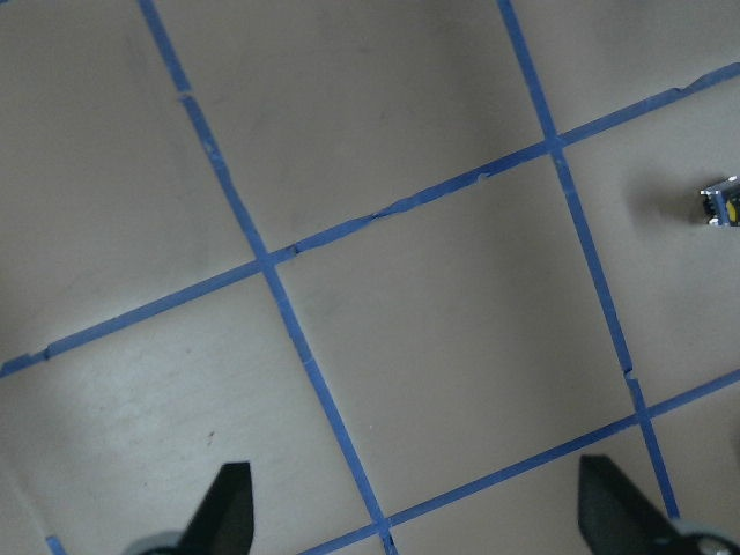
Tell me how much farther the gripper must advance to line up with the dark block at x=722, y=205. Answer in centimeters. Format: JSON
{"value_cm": 26.2}
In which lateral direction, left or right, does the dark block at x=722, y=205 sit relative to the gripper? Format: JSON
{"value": "right"}
